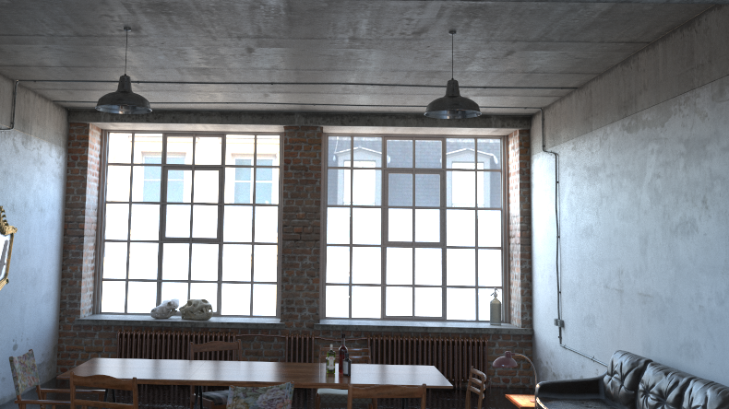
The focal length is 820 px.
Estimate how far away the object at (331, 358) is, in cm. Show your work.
Endpoints: (331, 343), (331, 373)
Physical span ≈ 25.1 cm
Span in pixels = 373 − 343 = 30 px
Depth = focal length × physical span ÷ span in pixels = 820 × 25.1 ÷ 30 = 686.1 cm
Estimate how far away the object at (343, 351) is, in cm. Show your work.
Endpoints: (343, 333), (343, 375)
Physical span ≈ 35.5 cm
Span in pixels = 375 − 333 = 42 px
Depth = focal length × physical span ÷ span in pixels = 820 × 35.5 ÷ 42 = 693.1 cm
